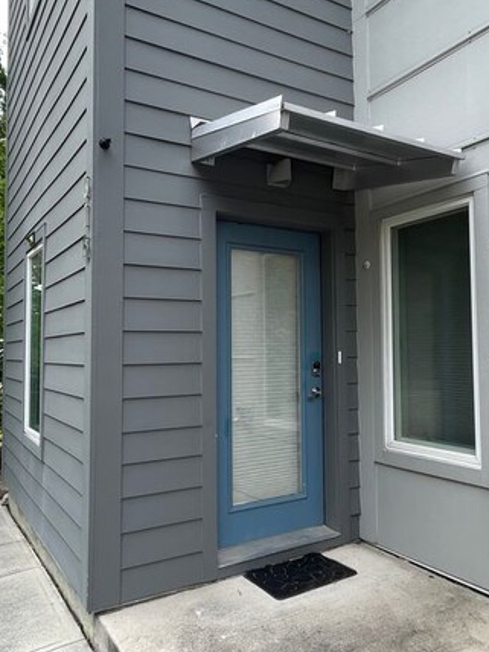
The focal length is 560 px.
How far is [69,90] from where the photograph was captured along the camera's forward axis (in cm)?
342

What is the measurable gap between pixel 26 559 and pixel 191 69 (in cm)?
342

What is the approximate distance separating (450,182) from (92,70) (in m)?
1.99

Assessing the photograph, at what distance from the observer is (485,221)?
2853 millimetres

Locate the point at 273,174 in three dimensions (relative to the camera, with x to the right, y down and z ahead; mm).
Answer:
(178, -895, 3277)

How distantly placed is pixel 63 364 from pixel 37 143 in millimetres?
2201

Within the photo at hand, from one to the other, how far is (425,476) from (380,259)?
1.35 m

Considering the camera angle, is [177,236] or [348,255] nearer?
[177,236]

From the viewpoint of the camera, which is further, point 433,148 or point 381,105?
point 381,105

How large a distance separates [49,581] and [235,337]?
1941mm

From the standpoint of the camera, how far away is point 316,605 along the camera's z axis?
9.09 ft

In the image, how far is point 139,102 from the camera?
2954 millimetres

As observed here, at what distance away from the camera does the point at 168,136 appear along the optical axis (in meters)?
3.03

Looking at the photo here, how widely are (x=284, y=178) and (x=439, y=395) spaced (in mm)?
1542

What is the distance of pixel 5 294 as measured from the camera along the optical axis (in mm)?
6578

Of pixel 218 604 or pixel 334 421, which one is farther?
pixel 334 421

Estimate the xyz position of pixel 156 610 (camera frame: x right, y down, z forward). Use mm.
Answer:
(-428, 1397, 2761)

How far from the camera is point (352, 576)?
311 centimetres

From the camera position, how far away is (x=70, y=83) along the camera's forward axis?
3.38 m

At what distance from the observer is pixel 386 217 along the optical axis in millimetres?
3489

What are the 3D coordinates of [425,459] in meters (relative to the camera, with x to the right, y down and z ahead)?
(1.05, 0.76, 3.17)
